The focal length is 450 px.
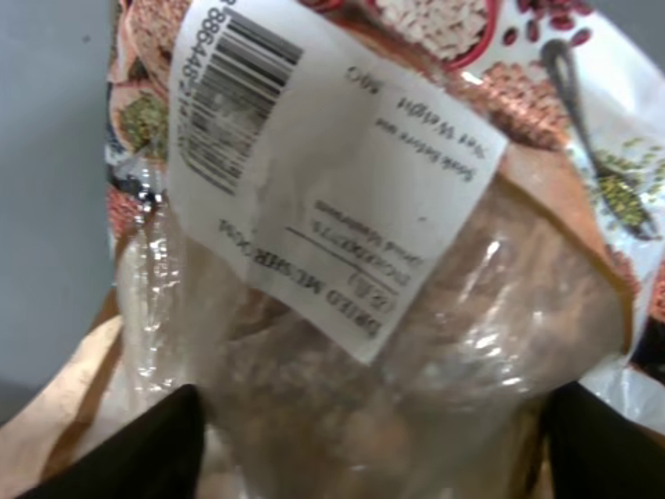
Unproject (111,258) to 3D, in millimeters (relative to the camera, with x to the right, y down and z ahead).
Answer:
(-52, 2, 111)

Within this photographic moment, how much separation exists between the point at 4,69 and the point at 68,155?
24 mm

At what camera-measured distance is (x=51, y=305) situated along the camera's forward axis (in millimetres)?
117

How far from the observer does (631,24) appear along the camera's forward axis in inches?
3.27

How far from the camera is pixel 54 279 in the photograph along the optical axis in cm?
11.5

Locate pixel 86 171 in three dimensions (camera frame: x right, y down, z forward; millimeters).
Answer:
(-57, -18, 109)

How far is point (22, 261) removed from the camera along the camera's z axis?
116 mm

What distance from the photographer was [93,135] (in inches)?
4.22

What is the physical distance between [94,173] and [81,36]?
0.030 m

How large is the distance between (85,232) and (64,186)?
1.2 cm

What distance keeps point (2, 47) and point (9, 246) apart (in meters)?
0.046

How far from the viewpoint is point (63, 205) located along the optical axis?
11.2cm

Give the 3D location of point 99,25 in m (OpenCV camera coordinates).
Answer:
(-0.051, -0.050, 0.104)

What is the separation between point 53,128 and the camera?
0.358 ft

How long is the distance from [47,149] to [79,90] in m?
0.016

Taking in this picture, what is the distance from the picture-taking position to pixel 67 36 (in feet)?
0.345

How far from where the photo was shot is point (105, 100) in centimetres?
10.4

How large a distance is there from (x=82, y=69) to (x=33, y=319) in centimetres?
6.2
